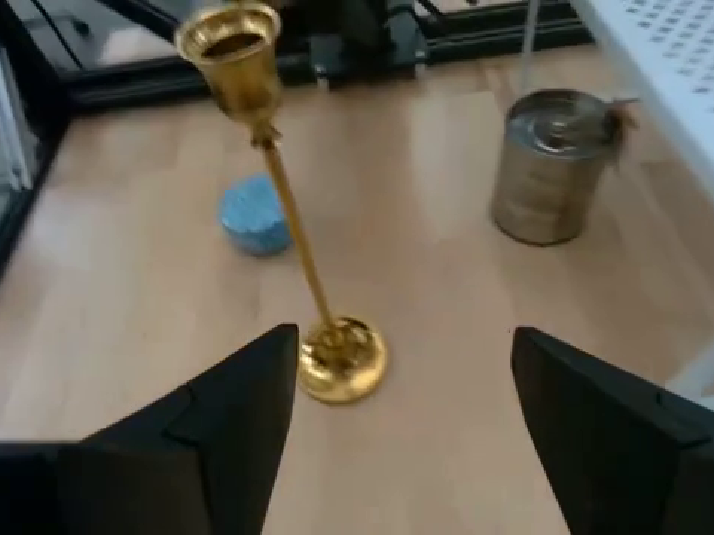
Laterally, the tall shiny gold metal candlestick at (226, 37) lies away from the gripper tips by 2.1 inches to the left.
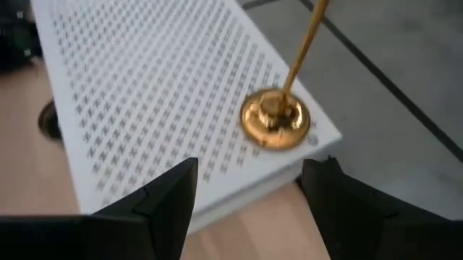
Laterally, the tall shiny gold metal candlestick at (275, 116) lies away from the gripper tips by 1.2 inches to the right.
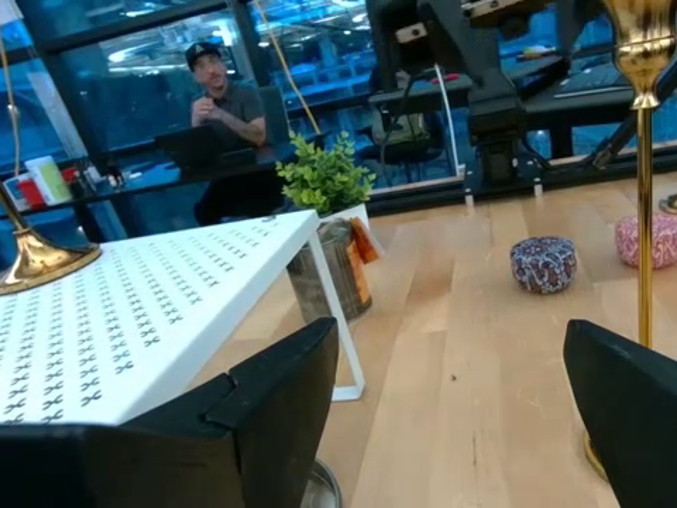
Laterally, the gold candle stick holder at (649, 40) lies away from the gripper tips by 3.6 inches to the right.
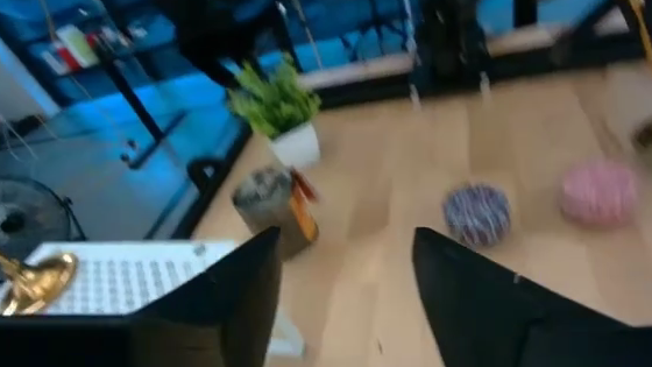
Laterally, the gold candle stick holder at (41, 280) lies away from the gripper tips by 9.1 inches to the left.
